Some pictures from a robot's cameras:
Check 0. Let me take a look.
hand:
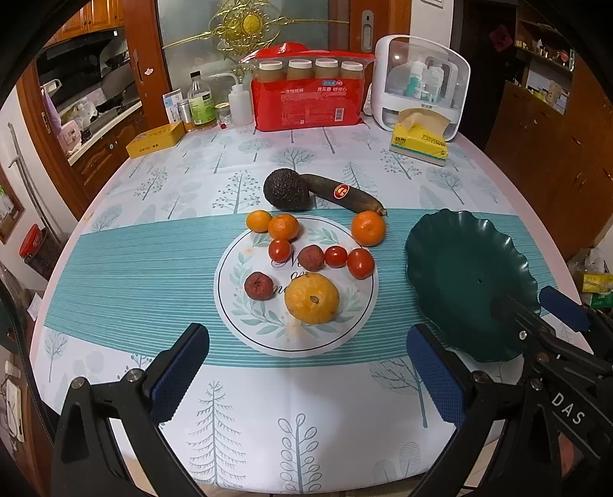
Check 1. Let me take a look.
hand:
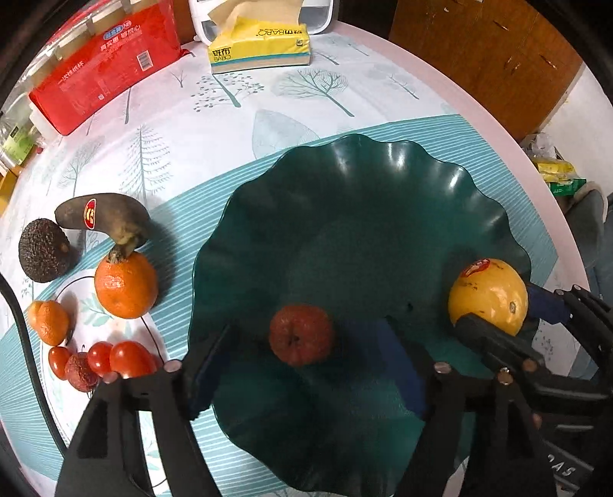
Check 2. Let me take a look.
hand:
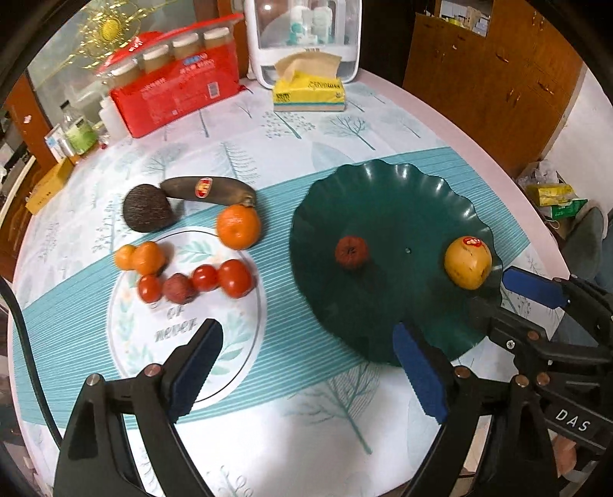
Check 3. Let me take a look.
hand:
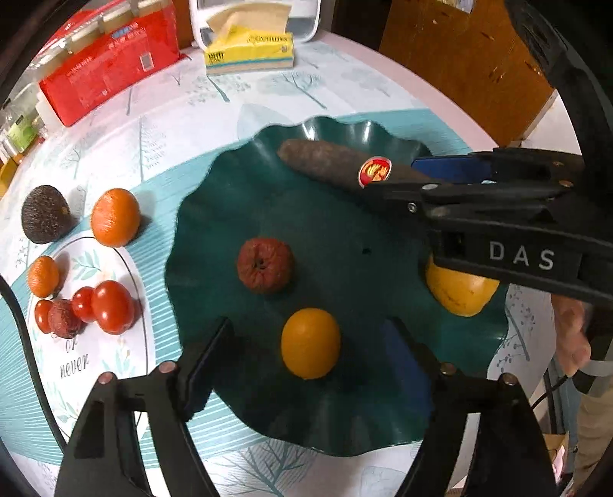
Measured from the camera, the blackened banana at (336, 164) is 148mm away.
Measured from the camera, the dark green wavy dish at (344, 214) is 164mm away.
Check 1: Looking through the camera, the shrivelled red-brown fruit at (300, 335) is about 103mm away.
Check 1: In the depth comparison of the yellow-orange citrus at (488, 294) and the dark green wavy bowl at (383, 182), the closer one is the yellow-orange citrus.
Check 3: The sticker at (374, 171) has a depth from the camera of 139mm.
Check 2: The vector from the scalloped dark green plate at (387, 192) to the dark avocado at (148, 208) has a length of 284mm.
